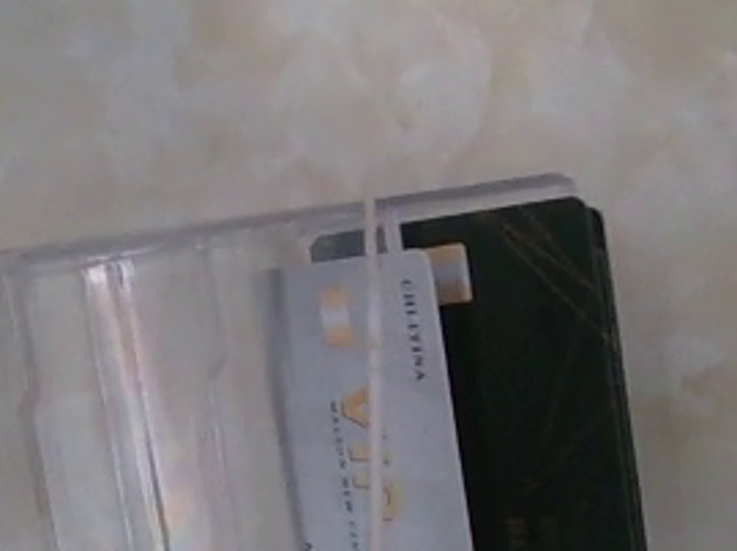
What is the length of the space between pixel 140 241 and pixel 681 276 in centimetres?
13.6

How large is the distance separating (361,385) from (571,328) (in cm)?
3.9

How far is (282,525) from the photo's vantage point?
0.793ft

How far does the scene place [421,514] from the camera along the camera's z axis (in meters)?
0.19

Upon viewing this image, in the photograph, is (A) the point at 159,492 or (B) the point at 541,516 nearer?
(B) the point at 541,516

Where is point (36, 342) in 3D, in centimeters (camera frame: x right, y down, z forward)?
(-7.0, 1.4, 22.6)

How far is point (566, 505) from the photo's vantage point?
7.71 inches

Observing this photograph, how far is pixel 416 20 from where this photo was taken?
10.04 inches

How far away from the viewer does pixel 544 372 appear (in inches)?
7.70

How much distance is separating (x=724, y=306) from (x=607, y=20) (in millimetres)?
79

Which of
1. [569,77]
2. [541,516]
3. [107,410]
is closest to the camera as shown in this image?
[541,516]

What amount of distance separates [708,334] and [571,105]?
6.9 centimetres

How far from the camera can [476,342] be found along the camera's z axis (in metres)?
0.20

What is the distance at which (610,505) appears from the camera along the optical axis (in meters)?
0.19

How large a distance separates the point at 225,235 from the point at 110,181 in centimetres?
2.7

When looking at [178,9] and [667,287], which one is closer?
[178,9]

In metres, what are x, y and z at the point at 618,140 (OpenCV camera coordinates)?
(0.062, -0.033, 0.271)

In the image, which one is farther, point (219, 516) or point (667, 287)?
point (667, 287)

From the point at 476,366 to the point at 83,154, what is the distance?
97 millimetres

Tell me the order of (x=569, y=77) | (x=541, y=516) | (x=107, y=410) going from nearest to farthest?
(x=541, y=516)
(x=107, y=410)
(x=569, y=77)

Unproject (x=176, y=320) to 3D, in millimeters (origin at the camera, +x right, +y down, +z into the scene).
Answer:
(-42, 10, 235)

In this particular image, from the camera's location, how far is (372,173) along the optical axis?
0.25 m

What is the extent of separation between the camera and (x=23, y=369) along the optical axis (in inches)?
8.86
